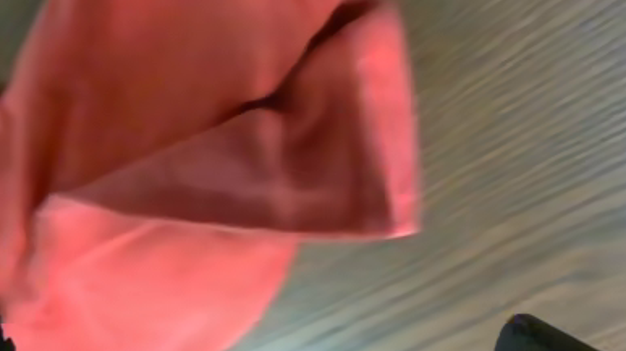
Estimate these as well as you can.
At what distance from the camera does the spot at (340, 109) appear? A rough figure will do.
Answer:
About 15 cm.
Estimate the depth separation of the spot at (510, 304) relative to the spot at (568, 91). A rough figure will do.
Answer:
About 3 cm.
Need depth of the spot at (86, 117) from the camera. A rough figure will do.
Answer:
About 17 cm.
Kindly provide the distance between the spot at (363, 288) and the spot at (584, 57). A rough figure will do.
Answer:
About 10 cm.
